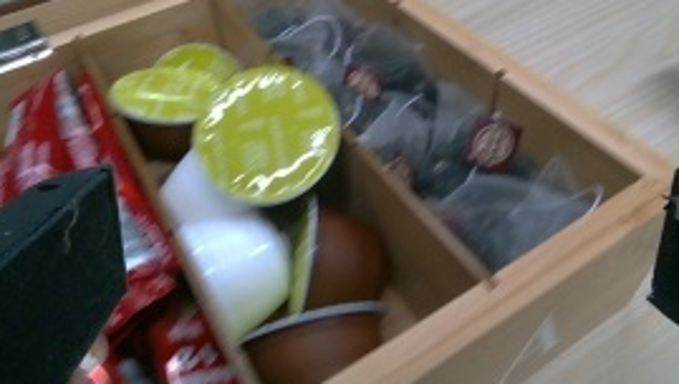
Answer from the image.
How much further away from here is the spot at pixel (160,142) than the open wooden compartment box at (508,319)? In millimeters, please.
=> 89 mm.
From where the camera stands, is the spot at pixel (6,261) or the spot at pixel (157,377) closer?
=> The spot at pixel (6,261).
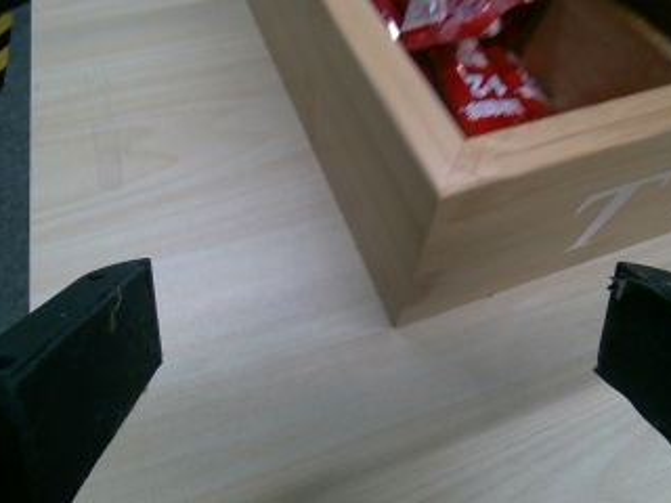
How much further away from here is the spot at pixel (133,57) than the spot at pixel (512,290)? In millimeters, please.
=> 65 mm.
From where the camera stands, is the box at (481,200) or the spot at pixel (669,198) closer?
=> The box at (481,200).
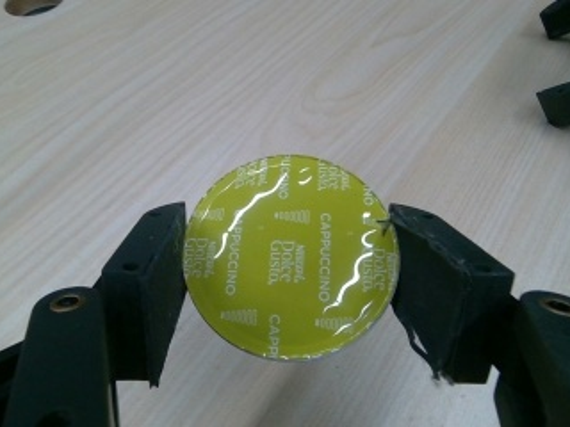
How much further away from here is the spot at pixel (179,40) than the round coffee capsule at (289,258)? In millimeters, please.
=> 194 mm.
